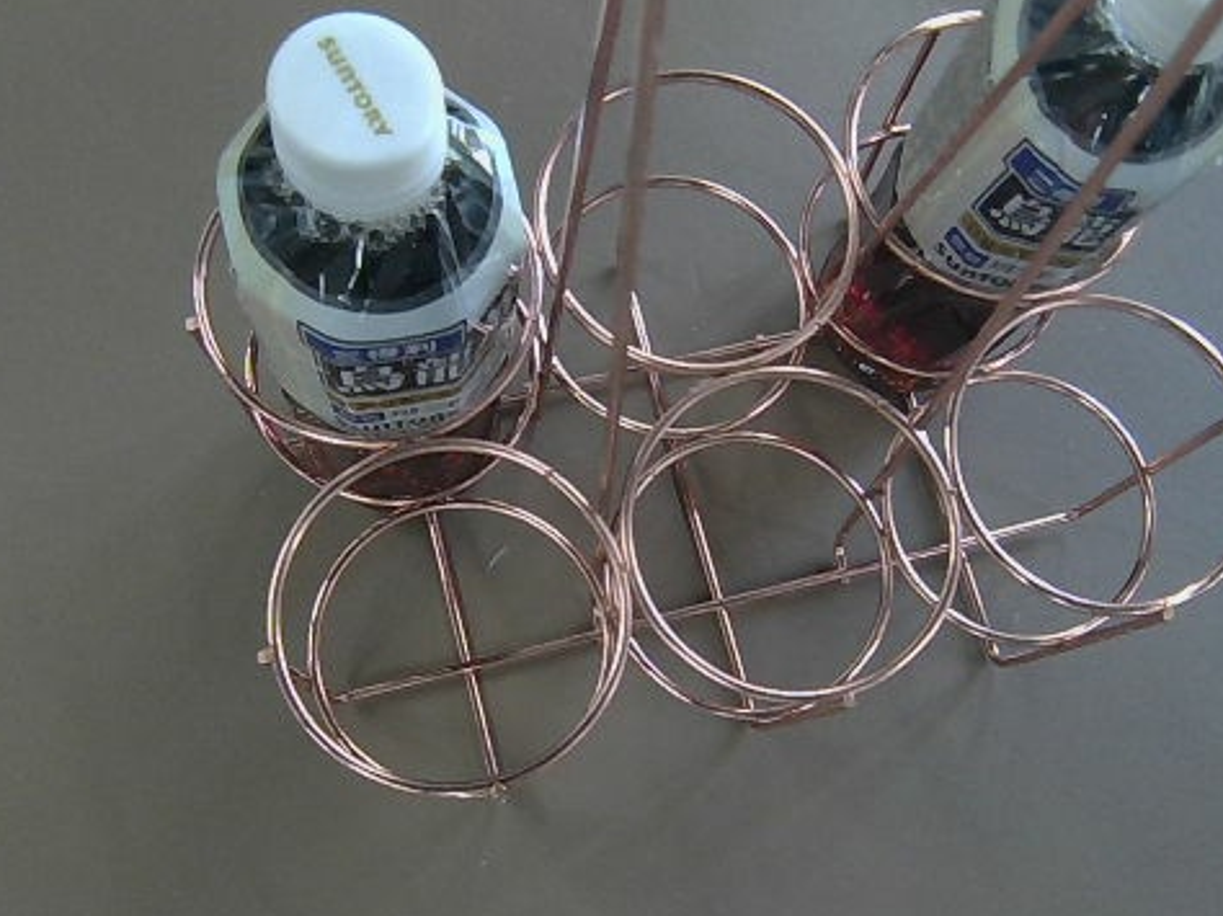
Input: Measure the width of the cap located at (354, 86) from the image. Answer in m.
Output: 0.029
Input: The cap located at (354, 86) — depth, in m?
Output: 0.202
